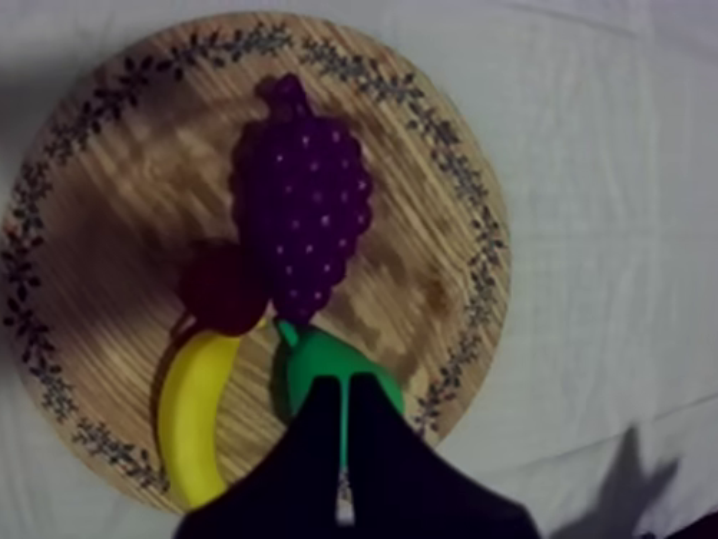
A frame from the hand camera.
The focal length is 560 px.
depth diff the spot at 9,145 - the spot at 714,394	-22.0 cm.
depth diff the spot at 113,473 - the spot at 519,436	-10.1 cm.
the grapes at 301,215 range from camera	28.5 cm.
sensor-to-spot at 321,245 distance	29.5 cm.
